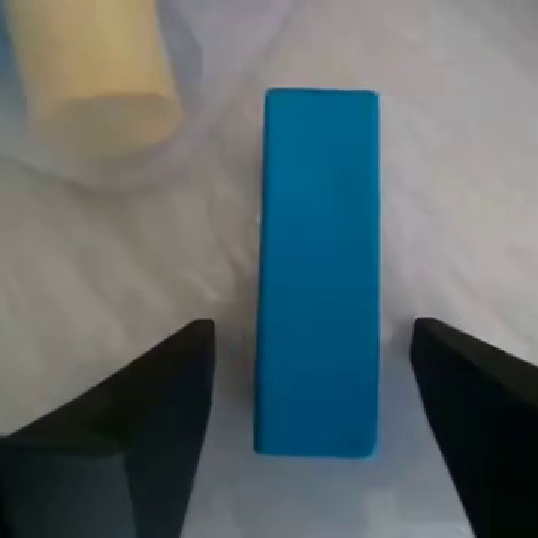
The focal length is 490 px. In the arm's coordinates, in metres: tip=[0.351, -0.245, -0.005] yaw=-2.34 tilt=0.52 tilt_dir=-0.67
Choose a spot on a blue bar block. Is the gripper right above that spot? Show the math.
Blue bar block: at (319, 269)
Where the gripper would land: (312, 352)
Offset right in the image ≈ 0.000 m
Offset up in the image ≈ 0.016 m
Image right, in the arm's axes = (cos(yaw), sin(yaw)) = (cos(-2.34), sin(-2.34)) = (-0.696, -0.718)
Image up, in the arm's axes = (-sin(yaw), cos(yaw)) = (0.718, -0.696)
Move = offset right × image right + offset up × image up = 0.000 × (-0.696, -0.718) + 0.016 × (0.718, -0.696) = (0.011, -0.011) m
Goal = tip + move = (0.351, -0.245) + (0.011, -0.011) = (0.362, -0.256) m
Length of the move = √(0.011² + (-0.011)²) = 0.016 m
Lined up (within 0.02 m)? 0.016 < 0.02, so yes
